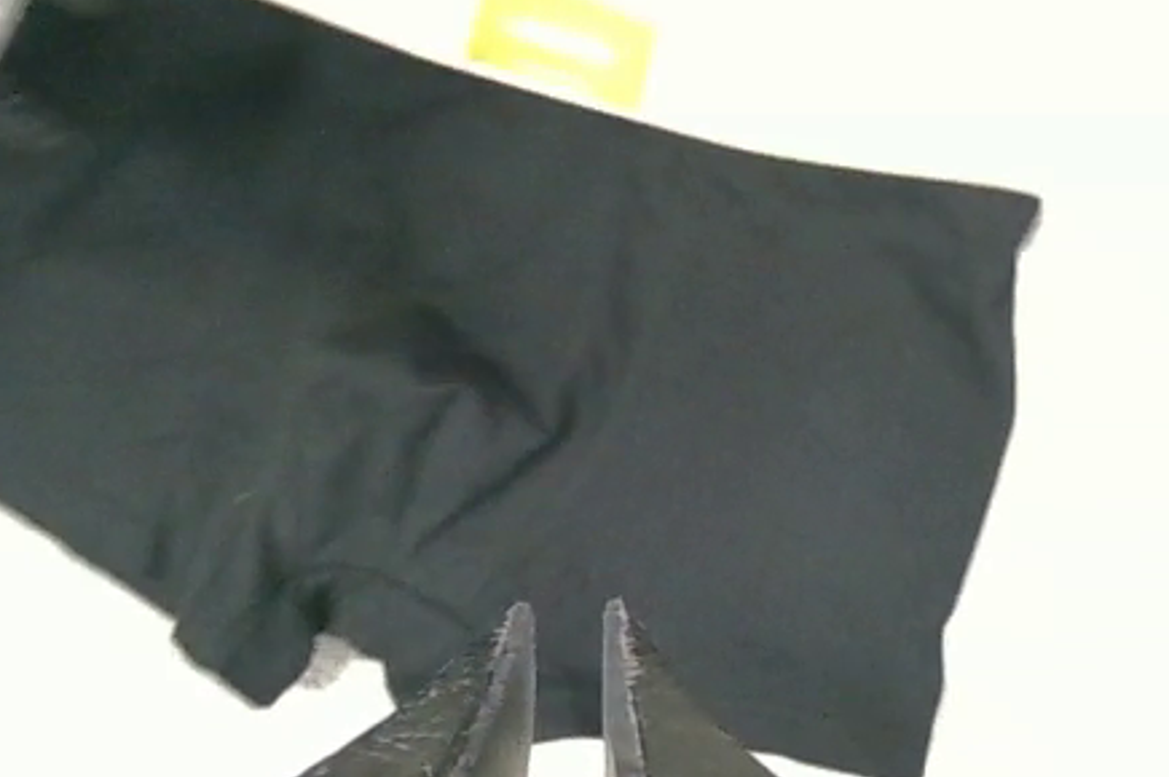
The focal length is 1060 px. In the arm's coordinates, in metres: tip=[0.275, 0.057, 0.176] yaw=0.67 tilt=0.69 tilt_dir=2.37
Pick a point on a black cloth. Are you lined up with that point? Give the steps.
Black cloth: at (376, 346)
Going straight down, the gripper lands at: (651, 458)
Error right in the picture ~ -0.083 m
Error up in the picture ~ 0.032 m
Picture right, in the arm's axes = (cos(yaw), sin(yaw)) = (cos(0.67), sin(0.67)) = (0.784, 0.621)
Picture up, in the arm's axes = (-sin(yaw), cos(yaw)) = (-0.621, 0.784)
Move = error right * picture right + error up * picture up = -0.083 * (0.784, 0.621) + 0.032 * (-0.621, 0.784) = (-0.085, -0.026) m
Goal = tip + move = (0.275, 0.057) + (-0.085, -0.026) = (0.190, 0.031) m
Length of the move = sqrt((-0.085)**2 + (-0.026)**2) = 0.089 m
Lined up (within 0.02 m)? 0.089 >= 0.02, so no
